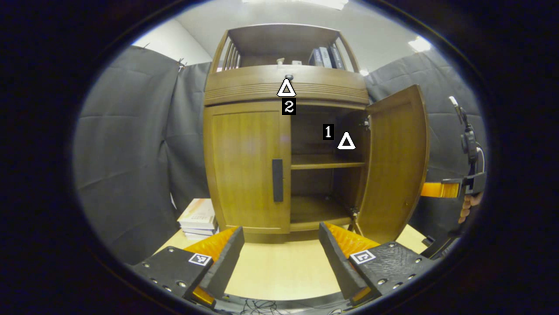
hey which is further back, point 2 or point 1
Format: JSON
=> {"answer": "point 1"}
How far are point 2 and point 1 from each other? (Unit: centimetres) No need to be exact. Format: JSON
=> {"answer_cm": 41}
